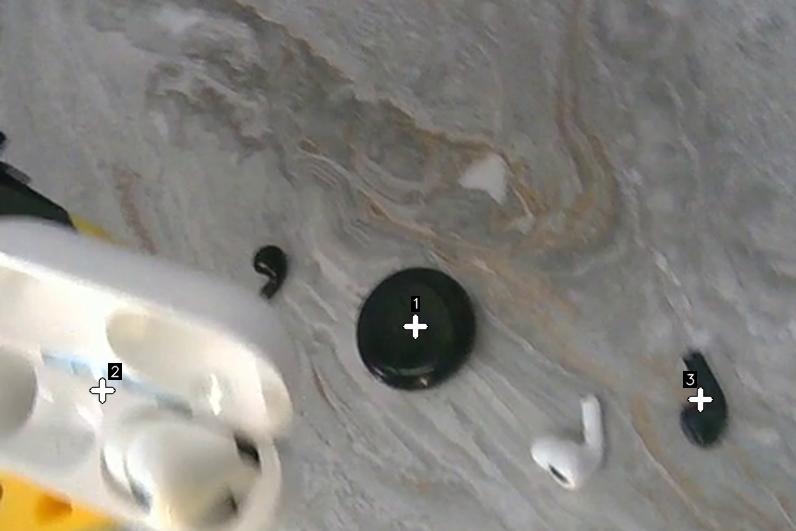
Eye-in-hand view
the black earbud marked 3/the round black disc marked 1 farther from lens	the round black disc
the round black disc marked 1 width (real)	48 mm
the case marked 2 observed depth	111 mm
